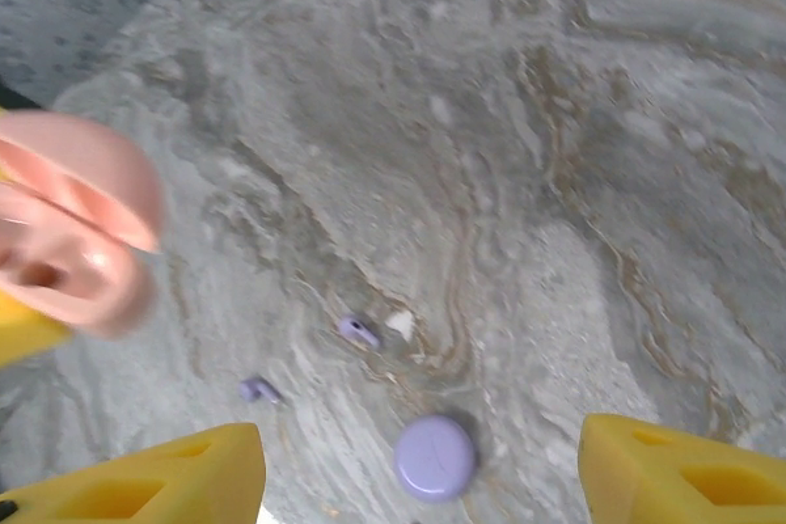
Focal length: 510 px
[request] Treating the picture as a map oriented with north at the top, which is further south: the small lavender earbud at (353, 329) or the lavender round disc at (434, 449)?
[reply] The lavender round disc.
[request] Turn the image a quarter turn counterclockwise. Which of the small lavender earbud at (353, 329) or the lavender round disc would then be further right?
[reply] The lavender round disc.
